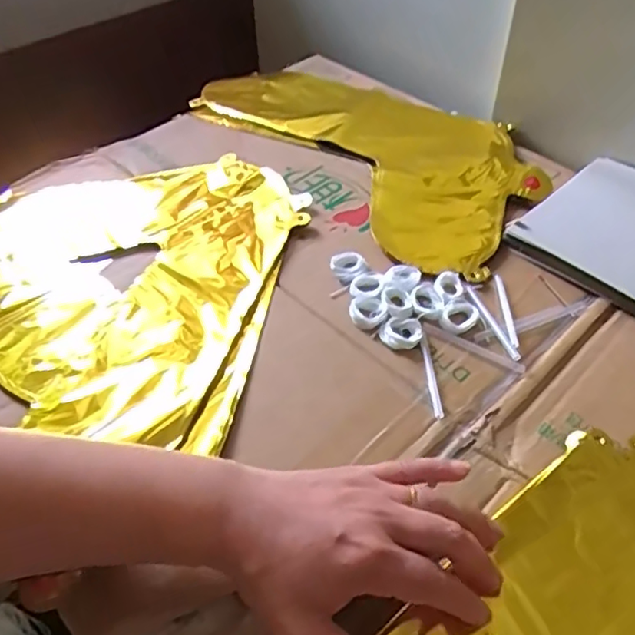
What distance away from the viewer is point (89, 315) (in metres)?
0.479

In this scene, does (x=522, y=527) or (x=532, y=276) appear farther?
(x=532, y=276)

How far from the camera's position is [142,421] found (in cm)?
40.9

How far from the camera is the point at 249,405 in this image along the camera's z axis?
418 mm

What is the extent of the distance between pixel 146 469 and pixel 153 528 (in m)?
0.028

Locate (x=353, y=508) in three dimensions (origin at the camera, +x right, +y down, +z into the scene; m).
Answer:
(0.018, 0.097, 0.311)

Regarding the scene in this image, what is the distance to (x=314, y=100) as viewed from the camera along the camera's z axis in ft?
2.400

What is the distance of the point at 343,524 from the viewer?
0.993 ft

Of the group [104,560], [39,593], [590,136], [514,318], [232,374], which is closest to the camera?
[104,560]

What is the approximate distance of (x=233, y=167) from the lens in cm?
61.1

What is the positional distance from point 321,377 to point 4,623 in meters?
0.338

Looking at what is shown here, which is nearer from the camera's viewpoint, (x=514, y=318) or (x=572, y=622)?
(x=572, y=622)

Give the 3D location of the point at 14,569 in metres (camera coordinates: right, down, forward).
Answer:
(-0.146, 0.122, 0.295)

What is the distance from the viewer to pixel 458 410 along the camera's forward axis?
1.372 feet

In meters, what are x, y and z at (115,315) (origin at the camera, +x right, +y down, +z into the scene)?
(-0.157, -0.001, 0.476)

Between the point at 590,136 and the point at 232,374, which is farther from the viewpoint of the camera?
the point at 590,136

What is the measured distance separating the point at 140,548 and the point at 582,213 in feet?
1.471

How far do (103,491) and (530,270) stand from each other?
0.383 metres

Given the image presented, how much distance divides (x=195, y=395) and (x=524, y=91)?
48.9 centimetres

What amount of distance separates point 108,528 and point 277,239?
29.9 cm

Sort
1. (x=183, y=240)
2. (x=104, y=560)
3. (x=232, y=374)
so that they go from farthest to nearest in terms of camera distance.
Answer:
(x=183, y=240) → (x=232, y=374) → (x=104, y=560)

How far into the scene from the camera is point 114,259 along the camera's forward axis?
52.5 centimetres

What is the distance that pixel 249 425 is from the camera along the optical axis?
0.407m
